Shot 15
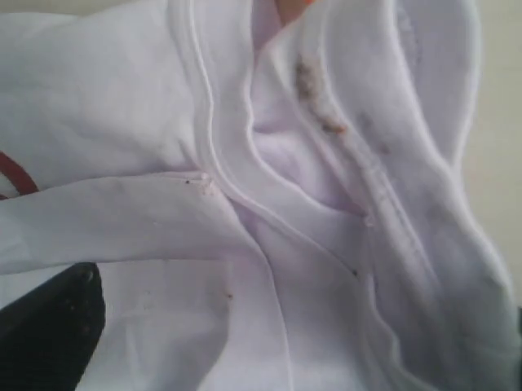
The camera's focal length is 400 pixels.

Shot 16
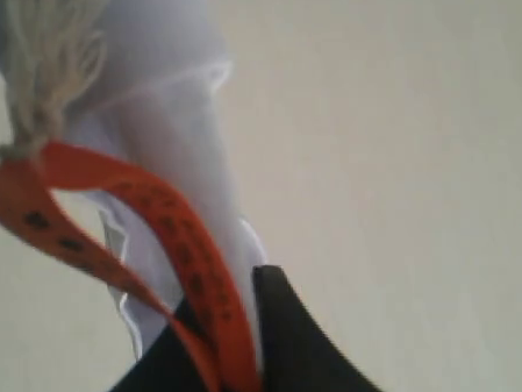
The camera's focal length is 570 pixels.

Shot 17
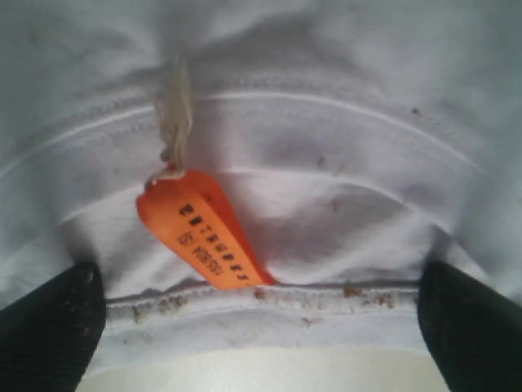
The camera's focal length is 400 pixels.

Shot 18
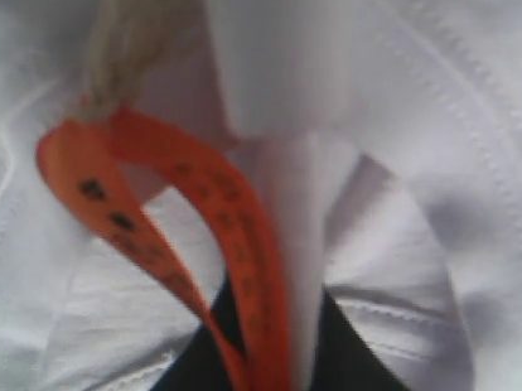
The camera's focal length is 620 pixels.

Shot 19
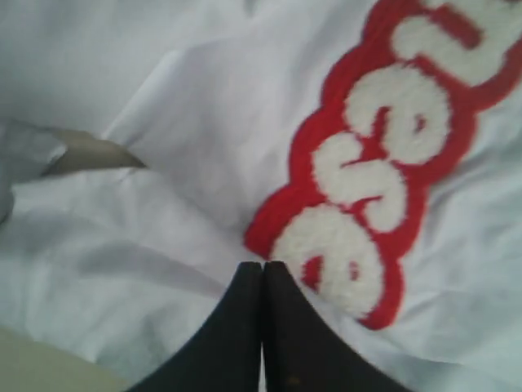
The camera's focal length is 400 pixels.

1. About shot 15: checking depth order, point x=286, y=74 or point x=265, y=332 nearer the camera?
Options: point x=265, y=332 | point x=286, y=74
point x=286, y=74
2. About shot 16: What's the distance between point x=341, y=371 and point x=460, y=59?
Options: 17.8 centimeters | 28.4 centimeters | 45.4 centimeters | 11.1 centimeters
45.4 centimeters
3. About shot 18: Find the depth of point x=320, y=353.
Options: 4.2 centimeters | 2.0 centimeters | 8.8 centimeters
8.8 centimeters
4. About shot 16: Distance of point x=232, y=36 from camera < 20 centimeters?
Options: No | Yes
No
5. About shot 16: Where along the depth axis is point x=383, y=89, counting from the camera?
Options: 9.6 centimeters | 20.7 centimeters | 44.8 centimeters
44.8 centimeters
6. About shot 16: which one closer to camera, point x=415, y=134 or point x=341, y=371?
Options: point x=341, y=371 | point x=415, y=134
point x=341, y=371
